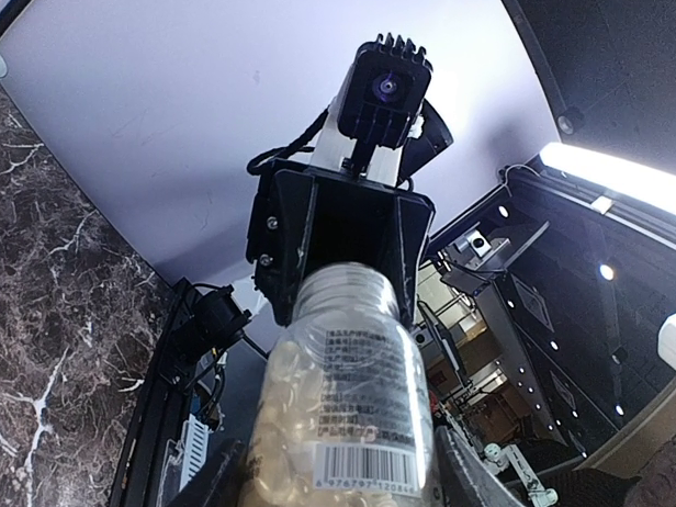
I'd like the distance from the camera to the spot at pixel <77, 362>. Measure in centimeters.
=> 37 centimeters
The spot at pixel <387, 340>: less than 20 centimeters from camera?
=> yes
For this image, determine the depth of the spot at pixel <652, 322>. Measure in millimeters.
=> 2722 millimeters
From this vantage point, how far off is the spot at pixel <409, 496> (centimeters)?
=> 6 centimeters
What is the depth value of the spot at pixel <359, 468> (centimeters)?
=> 7 centimeters
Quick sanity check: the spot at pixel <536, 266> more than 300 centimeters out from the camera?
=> yes
